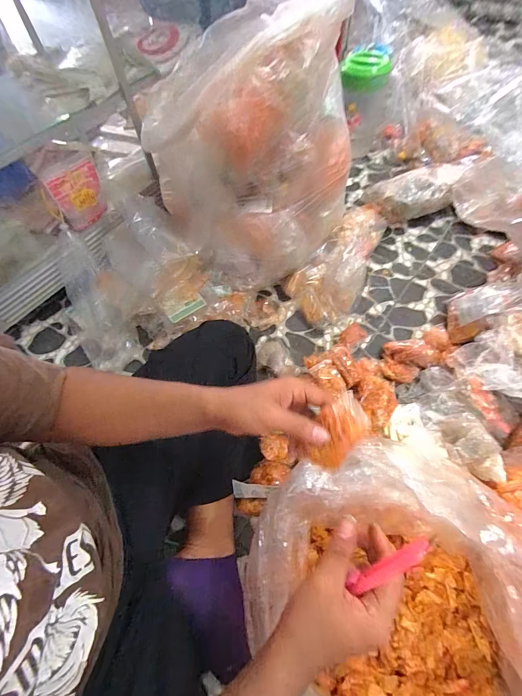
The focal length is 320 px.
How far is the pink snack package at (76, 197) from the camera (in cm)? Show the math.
Opposite edges: (62, 161), (90, 226)
Actual span across the line of sight ≈ 17.7 cm
Span in pixels = √((90 - 62)² + (226 - 161)²) = 71 px
Distance from the camera = focal length · actual span / span in pixels = 320 · 17.7 / 71 = 79.8 cm
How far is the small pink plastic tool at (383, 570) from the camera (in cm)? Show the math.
Opposite edges: (347, 590), (430, 545)
Actual span across the line of sight ≈ 8.2 cm
Span in pixels = √((430 - 347)² + (590 - 545)²) = 94 px
Distance from the camera = focal length · actual span / span in pixels = 320 · 8.2 / 94 = 27.9 cm
